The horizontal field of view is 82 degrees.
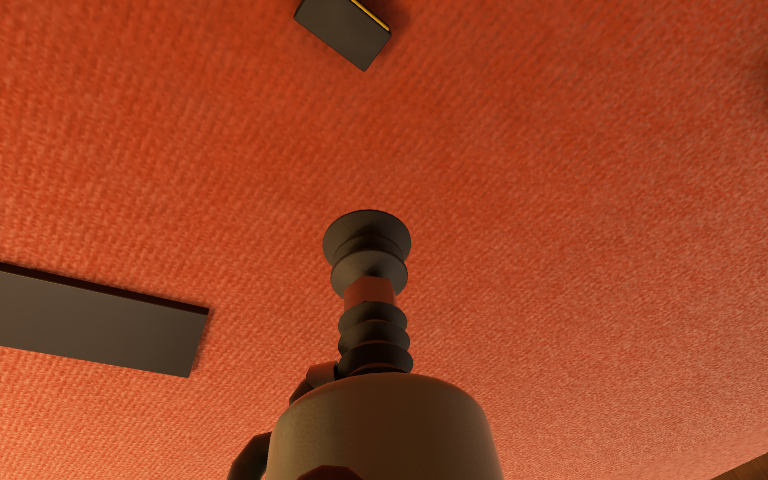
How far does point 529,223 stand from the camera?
1.530ft

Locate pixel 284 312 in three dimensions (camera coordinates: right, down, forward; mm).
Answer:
(-118, 86, 526)

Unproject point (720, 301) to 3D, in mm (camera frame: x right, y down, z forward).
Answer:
(434, 79, 572)

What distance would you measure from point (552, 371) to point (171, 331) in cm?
51.6

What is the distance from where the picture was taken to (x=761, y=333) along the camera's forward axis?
623mm

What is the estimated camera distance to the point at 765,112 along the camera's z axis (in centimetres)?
40.4

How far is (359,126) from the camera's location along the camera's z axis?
384 millimetres

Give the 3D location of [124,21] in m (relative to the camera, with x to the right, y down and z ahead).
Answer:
(-0.187, -0.158, 0.320)

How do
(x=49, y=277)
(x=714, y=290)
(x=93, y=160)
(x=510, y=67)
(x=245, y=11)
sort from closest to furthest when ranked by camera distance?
(x=245, y=11) < (x=510, y=67) < (x=93, y=160) < (x=49, y=277) < (x=714, y=290)

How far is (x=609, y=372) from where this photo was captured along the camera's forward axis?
65.9cm

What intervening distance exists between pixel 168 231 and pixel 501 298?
0.378 m

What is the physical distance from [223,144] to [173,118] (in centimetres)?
4.3

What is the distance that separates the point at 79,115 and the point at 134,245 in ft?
0.452

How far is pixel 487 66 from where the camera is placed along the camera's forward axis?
1.179 ft

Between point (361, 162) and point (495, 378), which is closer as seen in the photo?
point (361, 162)

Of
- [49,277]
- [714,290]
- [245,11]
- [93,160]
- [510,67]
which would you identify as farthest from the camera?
[714,290]

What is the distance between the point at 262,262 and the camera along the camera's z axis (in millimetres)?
474

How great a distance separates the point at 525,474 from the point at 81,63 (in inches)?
37.11

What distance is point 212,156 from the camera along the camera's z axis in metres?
0.392

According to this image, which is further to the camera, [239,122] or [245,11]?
[239,122]

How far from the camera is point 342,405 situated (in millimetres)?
67

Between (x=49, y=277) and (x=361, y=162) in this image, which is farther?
(x=49, y=277)

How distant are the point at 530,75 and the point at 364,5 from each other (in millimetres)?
147
